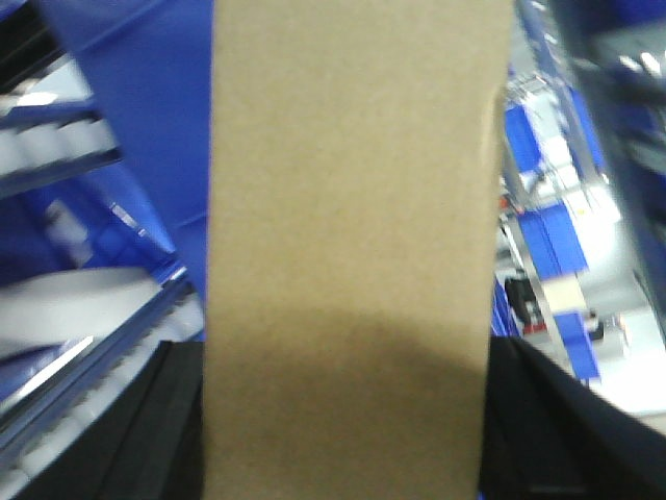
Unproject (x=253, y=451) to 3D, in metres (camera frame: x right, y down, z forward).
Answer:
(-0.013, 0.037, 0.088)

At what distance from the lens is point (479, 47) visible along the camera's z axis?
83mm

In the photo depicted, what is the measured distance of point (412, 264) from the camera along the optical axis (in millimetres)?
86

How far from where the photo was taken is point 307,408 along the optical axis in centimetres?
8.8

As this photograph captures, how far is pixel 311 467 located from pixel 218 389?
21 millimetres

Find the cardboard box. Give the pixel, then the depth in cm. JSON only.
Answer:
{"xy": [355, 240], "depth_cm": 8.7}

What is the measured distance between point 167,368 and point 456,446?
5.2 cm

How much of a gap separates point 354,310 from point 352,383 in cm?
1.2

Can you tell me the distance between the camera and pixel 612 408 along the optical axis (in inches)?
3.03

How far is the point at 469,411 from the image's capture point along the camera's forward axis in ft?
0.282

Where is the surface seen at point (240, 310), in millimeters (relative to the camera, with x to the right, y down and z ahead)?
(-16, 13, 89)

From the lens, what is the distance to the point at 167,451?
0.073 metres

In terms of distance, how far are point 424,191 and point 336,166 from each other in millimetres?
15

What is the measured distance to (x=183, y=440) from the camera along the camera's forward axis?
77mm

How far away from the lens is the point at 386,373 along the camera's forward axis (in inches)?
3.42
